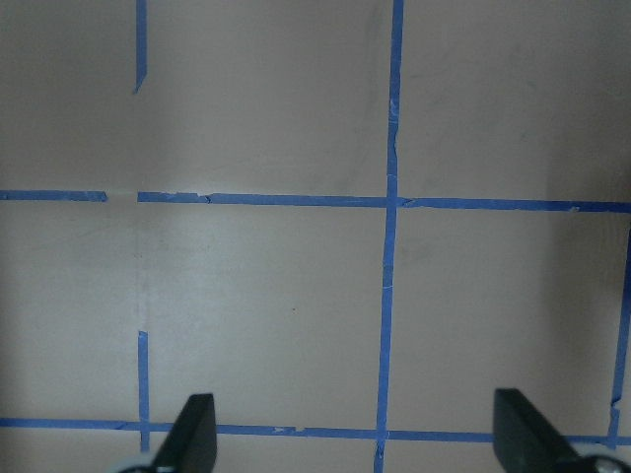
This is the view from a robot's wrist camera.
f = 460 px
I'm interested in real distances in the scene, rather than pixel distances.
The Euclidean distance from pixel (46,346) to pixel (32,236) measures 11 centimetres.
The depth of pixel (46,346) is 47 centimetres.
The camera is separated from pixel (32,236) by 46 centimetres.
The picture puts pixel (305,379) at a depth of 47 centimetres.
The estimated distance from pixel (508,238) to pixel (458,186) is 7 centimetres.
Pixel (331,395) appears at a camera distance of 47 centimetres.
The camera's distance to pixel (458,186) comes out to 44 centimetres.
